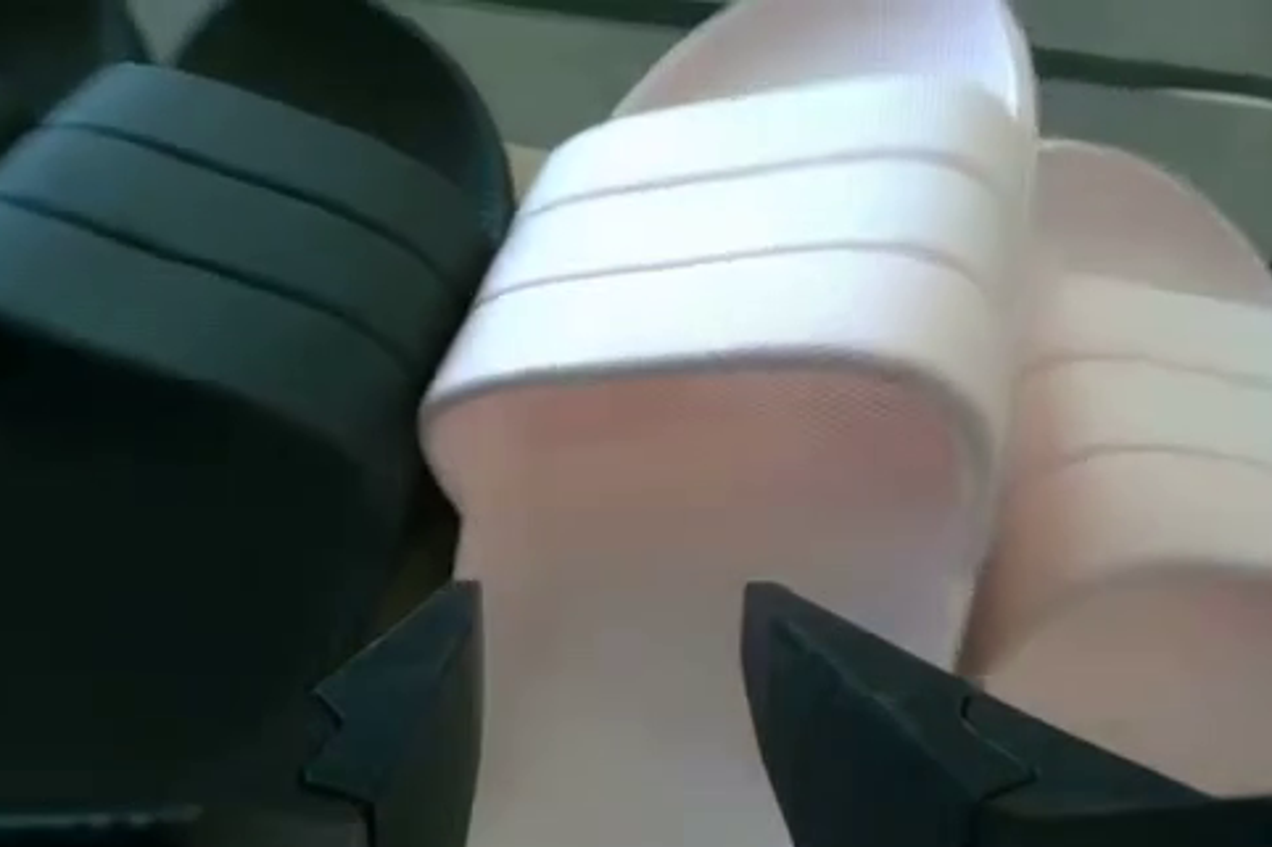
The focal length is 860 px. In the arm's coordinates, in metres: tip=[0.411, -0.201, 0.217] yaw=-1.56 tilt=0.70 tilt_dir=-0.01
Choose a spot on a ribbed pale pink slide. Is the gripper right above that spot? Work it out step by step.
Ribbed pale pink slide: pixel (719, 418)
Going straight down, the gripper lands at: (608, 664)
Offset right in the picture ≈ 0.014 m
Offset up in the picture ≈ 0.032 m
Picture right, in the arm's axes = (cos(yaw), sin(yaw)) = (cos(-1.56), sin(-1.56)) = (0.011, -1.000)
Picture up, in the arm's axes = (-sin(yaw), cos(yaw)) = (1.000, 0.011)
Move = offset right × picture right + offset up × picture up = 0.014 × (0.011, -1.000) + 0.032 × (1.000, 0.011) = (0.032, -0.014) m
New position = tip + move = (0.411, -0.201) + (0.032, -0.014) = (0.443, -0.215) m
Length of the move = √(0.032² + (-0.014)²) = 0.035 m
Lined up (within 0.02 m)? 0.035 ≥ 0.02, so no
